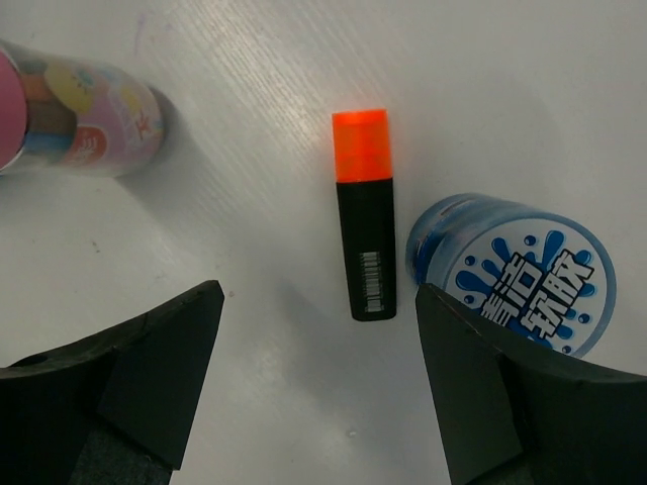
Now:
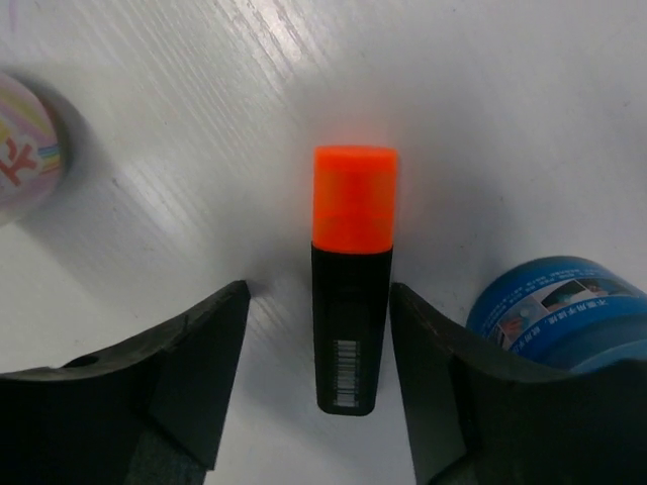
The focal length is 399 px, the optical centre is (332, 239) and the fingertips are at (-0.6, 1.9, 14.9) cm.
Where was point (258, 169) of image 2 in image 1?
[295, 133]
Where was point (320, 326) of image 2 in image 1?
[348, 245]
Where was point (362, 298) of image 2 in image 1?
[376, 214]
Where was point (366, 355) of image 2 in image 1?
[385, 259]
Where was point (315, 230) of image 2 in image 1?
[337, 170]
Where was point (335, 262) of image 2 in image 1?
[353, 189]
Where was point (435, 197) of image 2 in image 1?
[418, 143]
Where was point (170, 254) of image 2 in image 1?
[234, 200]
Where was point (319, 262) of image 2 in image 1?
[342, 191]
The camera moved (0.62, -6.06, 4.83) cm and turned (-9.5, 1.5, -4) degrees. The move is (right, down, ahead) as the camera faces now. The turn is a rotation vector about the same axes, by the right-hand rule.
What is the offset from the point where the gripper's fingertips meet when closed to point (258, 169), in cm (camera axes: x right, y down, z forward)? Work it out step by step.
Same point in image 1: (295, 133)
Lens distortion: small
Corrected for the turn = (295, 133) rotated by (9.5, -1.5, 4) degrees = (292, 55)
Parallax in y = 55 − 169 = -114 px
Pixels from centre = 55 − 239 = -184 px
Depth = (focal length × move down − pixels from centre × move ahead) ÷ parallax = (399 × (-6.06) − (-184) × 4.83) ÷ (-114) = (-2417.94 − (-888.72)) ÷ (-114) = -1529.22 ÷ (-114) = 13.4 cm
Right of the camera = (x − centre x) × depth ÷ focal length = (258 − 332) × 13.4 ÷ 399 = -2.5 cm
Down from the camera = (y − centre y) × depth ÷ focal length = (169 − 239) × 13.4 ÷ 399 = -2.4 cm
From the fingertips = (right, down, depth) − fingertips = (-2.5, -2.4, 13.4) − (-0.6, 1.9, 14.9) = (-1.9, -4.3, -1.5) cm
Would closing now pinch that exact spot? no
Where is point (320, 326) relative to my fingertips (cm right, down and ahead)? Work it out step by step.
Same point in image 1: (348, 245)
Lens distortion: small
Corrected for the turn = (348, 245) rotated by (9.5, -1.5, 4) degrees = (340, 179)
Parallax in y = 179 − 326 = -147 px
Pixels from centre = 179 − 239 = -60 px
Depth = (focal length × move down − pixels from centre × move ahead) ÷ parallax = (399 × (-6.06) − (-60) × 4.83) ÷ (-147) = (-2417.94 − (-289.8)) ÷ (-147) = -2128.14 ÷ (-147) = 14.5 cm
Right of the camera = (x − centre x) × depth ÷ focal length = (320 − 332) × 14.5 ÷ 399 = -0.4 cm
Down from the camera = (y − centre y) × depth ÷ focal length = (326 − 239) × 14.5 ÷ 399 = 3.2 cm
From the fingertips = (right, down, depth) − fingertips = (-0.4, 3.2, 14.5) − (-0.6, 1.9, 14.9) = (0.2, 1.3, -0.4) cm
Would closing now pinch that exact spot? yes
